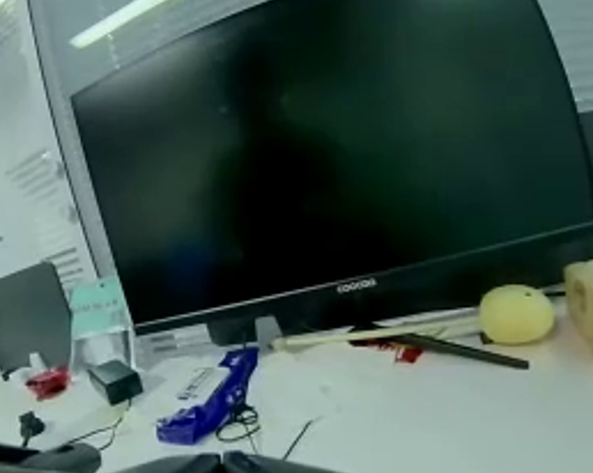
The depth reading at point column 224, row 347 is twenty-two inches.
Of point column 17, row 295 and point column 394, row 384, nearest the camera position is point column 394, row 384.
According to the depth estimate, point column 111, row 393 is fourteen inches from the camera.
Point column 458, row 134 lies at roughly fifteen inches from the camera.
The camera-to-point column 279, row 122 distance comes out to sixteen inches.
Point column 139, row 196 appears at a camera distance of sixteen inches.
